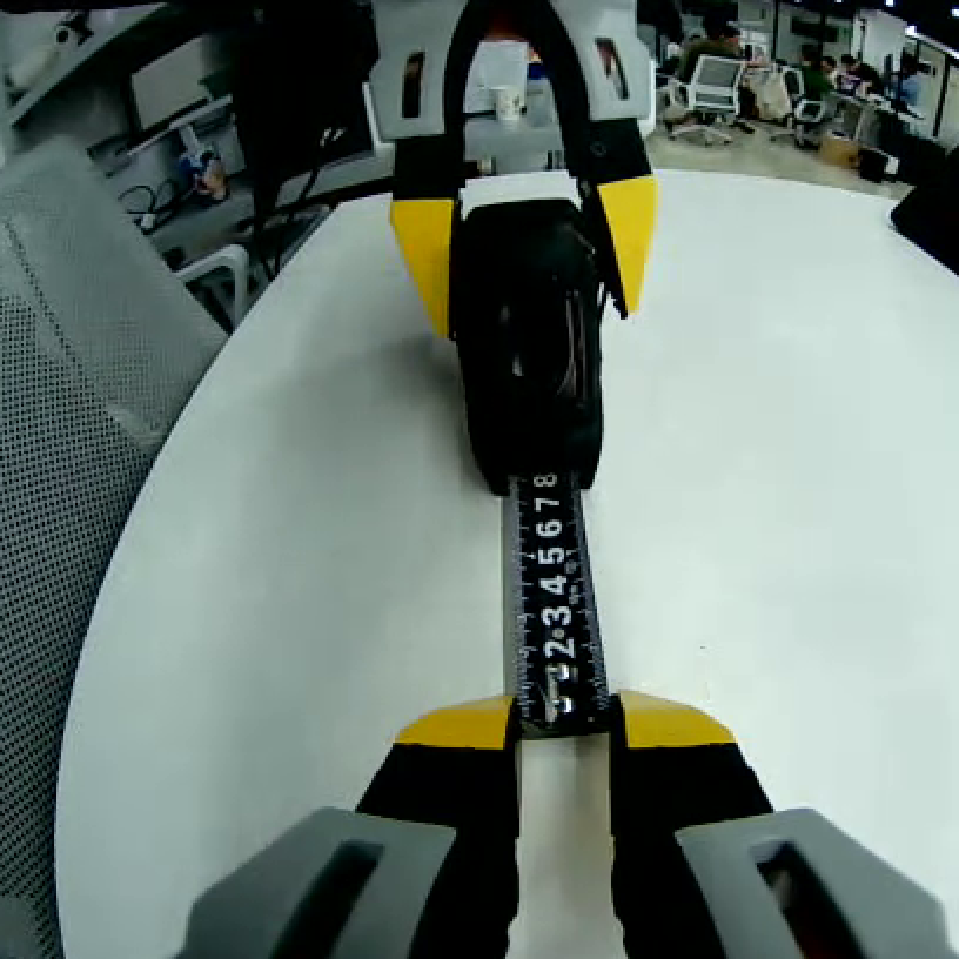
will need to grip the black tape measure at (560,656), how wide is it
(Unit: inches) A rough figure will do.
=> approximately 1 in
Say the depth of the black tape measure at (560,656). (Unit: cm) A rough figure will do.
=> approximately 13 cm
